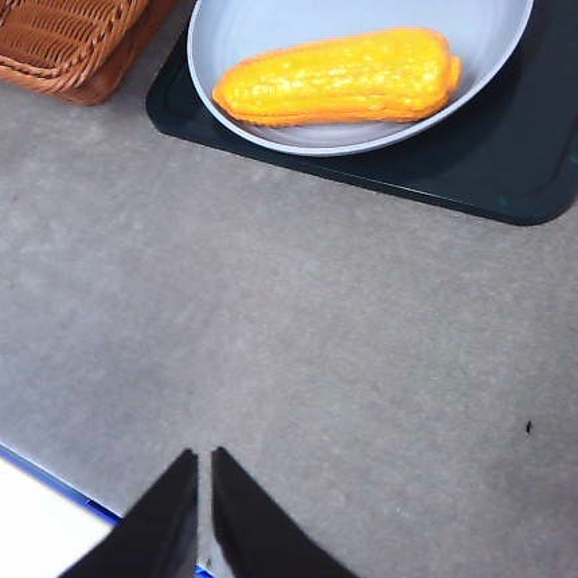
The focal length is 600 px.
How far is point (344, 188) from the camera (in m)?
0.350
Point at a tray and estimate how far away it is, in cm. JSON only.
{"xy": [527, 161], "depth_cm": 31.8}
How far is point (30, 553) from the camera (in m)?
0.332
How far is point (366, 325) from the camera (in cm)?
31.8
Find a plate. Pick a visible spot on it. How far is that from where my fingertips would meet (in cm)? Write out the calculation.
Where the fingertips would meet: pixel (206, 466), depth ≈ 12.3 cm
Plate: pixel (218, 69), depth ≈ 38.6 cm
Forward = object depth - fingertip depth = 38.6 - 12.3 = 26.3 cm
Right of the fingertips ≈ 1.0 cm
Down from the fingertips ≈ -18.9 cm
Straight-line distance = √(forward² + right² + down²) = √(26.3² + 1.0² + (-18.9)²) = 32.4 cm
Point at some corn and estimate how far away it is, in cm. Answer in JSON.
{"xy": [339, 75], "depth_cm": 32.4}
